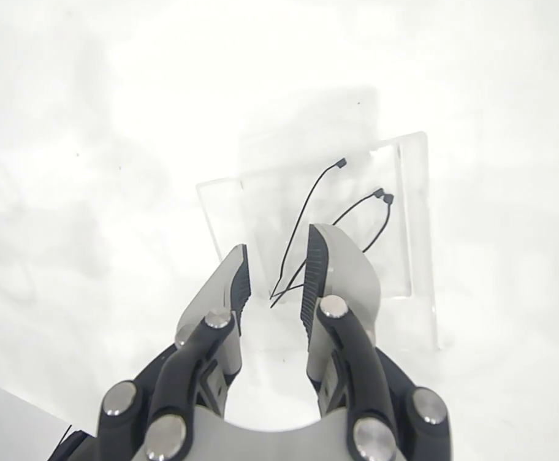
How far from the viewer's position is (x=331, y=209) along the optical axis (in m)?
0.15

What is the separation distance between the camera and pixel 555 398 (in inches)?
6.15

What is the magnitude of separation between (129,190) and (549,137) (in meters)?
0.23

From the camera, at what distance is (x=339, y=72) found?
135mm

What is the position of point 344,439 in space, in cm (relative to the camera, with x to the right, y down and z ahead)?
(1.4, 4.6, 5.8)

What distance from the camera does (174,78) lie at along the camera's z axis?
0.15 metres

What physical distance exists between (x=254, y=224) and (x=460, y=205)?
0.360 ft

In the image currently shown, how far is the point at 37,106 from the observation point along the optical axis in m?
0.18

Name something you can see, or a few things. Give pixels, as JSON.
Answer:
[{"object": "clear plastic tray", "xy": [417, 218]}]

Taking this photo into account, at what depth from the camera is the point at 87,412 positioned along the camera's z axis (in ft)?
0.92

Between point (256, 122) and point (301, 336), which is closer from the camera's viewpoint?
point (256, 122)

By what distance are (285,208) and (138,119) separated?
104mm

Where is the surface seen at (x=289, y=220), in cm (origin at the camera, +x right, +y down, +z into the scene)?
(0.6, -0.5, 16.2)

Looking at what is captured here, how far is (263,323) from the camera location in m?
0.19

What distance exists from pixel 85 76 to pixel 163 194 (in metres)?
0.08

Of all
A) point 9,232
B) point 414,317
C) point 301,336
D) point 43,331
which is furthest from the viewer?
point 43,331

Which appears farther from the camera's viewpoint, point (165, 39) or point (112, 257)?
point (112, 257)

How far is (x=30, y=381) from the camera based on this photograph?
0.936 ft
